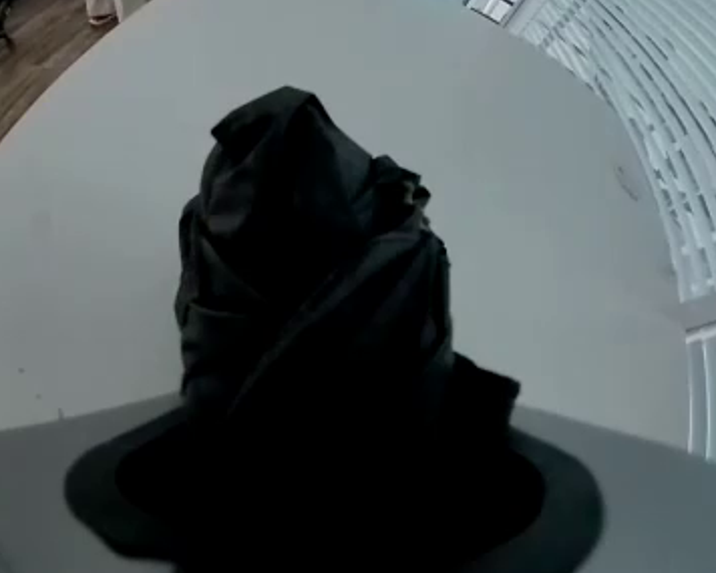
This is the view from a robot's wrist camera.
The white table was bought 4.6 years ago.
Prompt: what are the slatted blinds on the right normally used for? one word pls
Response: Shading

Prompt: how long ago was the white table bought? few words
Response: 4.6 years ago

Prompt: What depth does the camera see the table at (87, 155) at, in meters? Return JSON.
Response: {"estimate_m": 0.10}

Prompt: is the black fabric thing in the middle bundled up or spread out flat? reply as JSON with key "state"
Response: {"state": "bundled up"}

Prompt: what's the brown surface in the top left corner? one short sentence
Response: It's a wood-look floor.

